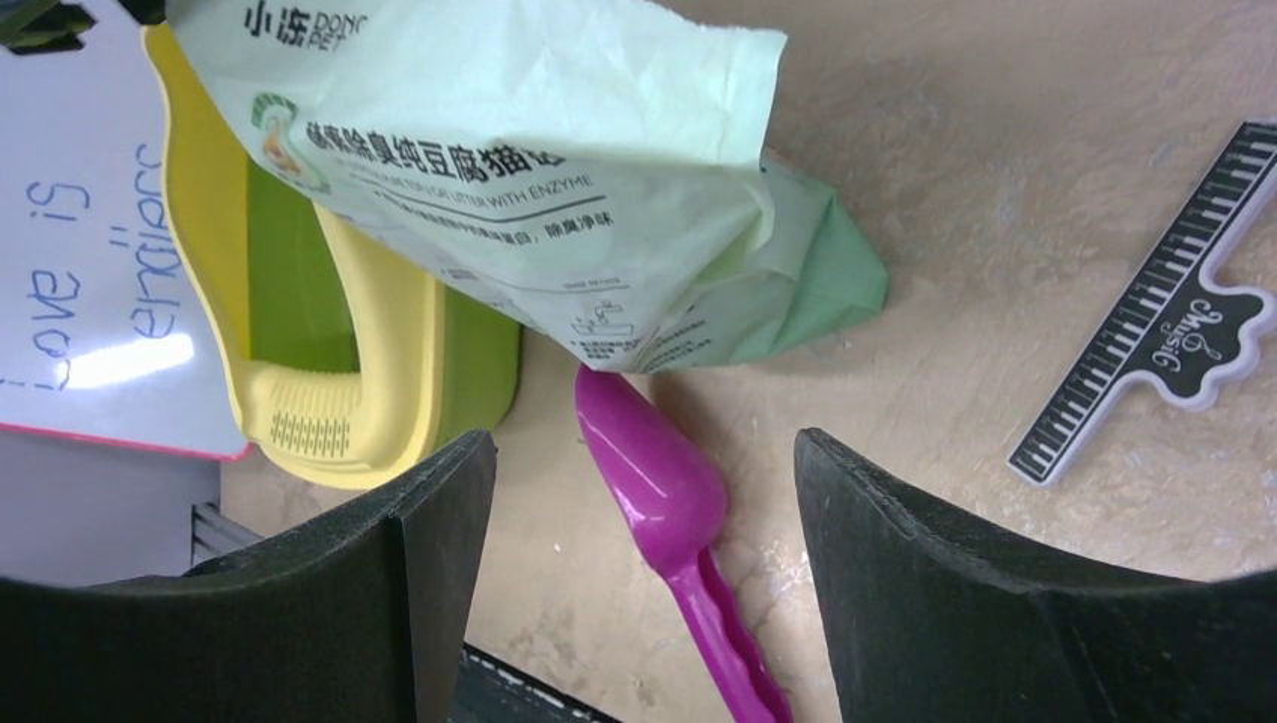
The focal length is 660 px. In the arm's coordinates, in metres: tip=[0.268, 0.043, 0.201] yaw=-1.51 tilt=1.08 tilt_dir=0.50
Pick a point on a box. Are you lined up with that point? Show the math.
Box: pixel (392, 339)
Where the gripper would land if lowered vertically: (905, 414)
Offset right in the image ≈ -0.246 m
Offset up in the image ≈ 0.038 m
Image right, in the arm's axes = (cos(yaw), sin(yaw)) = (cos(-1.51), sin(-1.51)) = (0.061, -0.998)
Image up, in the arm's axes = (-sin(yaw), cos(yaw)) = (0.998, 0.061)
Move = offset right × image right + offset up × image up = -0.246 × (0.061, -0.998) + 0.038 × (0.998, 0.061) = (0.023, 0.248) m
New position = tip + move = (0.268, 0.043) + (0.023, 0.248) = (0.291, 0.291) m
Length of the move = √(0.023² + 0.248²) = 0.249 m
Lined up (within 0.02 m)? 0.249 ≥ 0.02, so no
